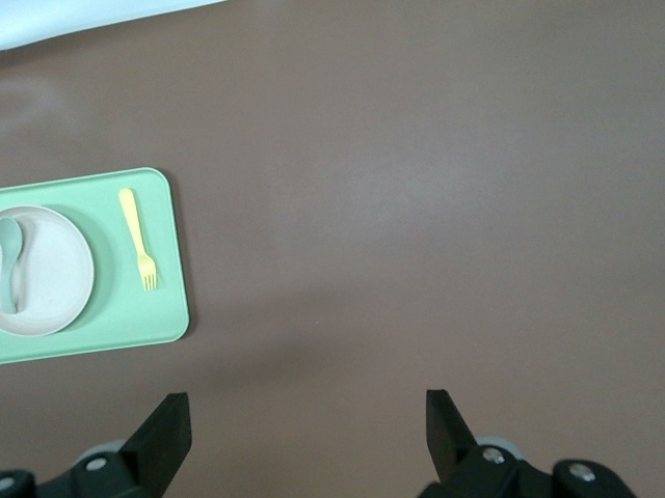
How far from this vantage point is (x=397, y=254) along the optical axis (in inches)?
23.54

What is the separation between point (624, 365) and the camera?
591 mm

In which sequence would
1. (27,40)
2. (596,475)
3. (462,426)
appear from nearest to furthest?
1. (596,475)
2. (462,426)
3. (27,40)

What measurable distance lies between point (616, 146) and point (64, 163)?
82.5cm

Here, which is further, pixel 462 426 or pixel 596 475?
pixel 462 426

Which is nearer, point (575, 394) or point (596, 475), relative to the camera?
point (596, 475)

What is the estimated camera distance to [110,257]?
2.001ft

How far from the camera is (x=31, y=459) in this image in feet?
2.05

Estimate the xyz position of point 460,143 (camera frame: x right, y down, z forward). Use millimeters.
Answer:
(185, -157, 589)

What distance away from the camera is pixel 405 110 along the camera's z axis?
1.936 feet

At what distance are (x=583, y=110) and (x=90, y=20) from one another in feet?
2.41

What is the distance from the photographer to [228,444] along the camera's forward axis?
2.020 ft

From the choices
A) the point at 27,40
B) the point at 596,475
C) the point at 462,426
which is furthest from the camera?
the point at 27,40

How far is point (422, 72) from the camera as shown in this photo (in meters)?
0.59

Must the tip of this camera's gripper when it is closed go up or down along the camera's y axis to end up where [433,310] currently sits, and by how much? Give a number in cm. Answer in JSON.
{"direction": "down", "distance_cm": 3.0}

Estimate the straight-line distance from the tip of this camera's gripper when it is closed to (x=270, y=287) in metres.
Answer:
0.45

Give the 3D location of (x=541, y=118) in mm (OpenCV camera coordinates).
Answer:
(302, -193, 583)

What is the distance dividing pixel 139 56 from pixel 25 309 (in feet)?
1.39

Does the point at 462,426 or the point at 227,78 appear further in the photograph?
the point at 227,78

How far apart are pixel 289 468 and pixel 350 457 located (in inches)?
3.78

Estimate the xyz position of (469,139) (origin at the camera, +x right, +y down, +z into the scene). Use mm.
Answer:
(197, -163, 588)

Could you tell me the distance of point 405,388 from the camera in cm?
60.4

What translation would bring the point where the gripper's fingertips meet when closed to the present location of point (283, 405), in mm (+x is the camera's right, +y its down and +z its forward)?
(-68, 176, 447)

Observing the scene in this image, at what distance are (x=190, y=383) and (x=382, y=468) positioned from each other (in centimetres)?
32.1

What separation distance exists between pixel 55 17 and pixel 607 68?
803mm

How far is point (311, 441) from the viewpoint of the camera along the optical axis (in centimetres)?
61.1

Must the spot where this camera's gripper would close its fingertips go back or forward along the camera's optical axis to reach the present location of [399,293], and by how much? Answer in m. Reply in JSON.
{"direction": "forward", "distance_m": 0.436}
